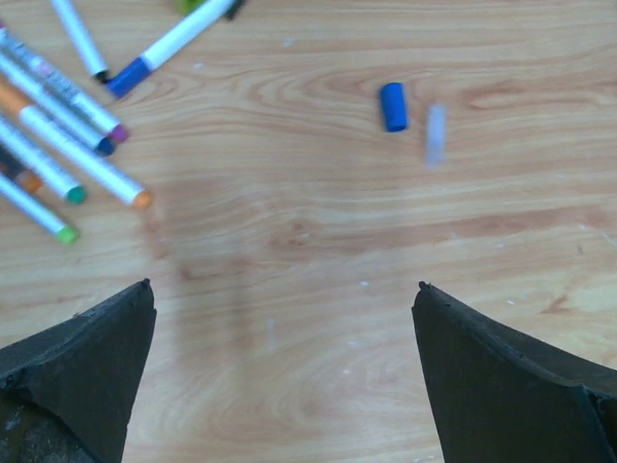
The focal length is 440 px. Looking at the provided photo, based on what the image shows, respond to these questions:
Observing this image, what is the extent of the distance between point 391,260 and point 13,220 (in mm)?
241

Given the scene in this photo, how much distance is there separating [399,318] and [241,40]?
0.714ft

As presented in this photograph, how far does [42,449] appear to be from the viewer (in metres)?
0.077

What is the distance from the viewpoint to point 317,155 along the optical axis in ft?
0.997

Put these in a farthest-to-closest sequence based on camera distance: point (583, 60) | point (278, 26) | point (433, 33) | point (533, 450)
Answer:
point (583, 60)
point (433, 33)
point (278, 26)
point (533, 450)

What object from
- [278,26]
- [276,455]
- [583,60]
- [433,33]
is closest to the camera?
[276,455]

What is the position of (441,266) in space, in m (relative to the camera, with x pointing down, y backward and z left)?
(0.024, -0.310, -0.092)

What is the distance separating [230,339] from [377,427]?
11.1 cm

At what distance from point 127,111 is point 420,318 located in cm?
23.3

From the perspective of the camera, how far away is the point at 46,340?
9.0 cm

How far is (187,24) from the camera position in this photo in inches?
11.36

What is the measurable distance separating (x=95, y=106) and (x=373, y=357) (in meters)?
0.238

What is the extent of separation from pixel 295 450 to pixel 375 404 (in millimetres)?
59

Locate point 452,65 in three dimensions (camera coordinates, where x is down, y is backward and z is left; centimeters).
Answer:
(-12.2, -33.3, -10.5)

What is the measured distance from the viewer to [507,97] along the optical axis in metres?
0.338

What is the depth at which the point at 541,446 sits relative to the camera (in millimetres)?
77

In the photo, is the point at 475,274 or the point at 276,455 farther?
the point at 475,274

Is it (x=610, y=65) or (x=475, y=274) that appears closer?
(x=475, y=274)

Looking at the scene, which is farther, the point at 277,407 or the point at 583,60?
the point at 583,60

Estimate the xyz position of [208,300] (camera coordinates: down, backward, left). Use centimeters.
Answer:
(4.4, -27.7, 6.3)

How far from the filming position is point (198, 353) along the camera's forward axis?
272 millimetres

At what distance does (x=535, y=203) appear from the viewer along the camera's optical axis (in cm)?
33.0

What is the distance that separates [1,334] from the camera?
0.252m
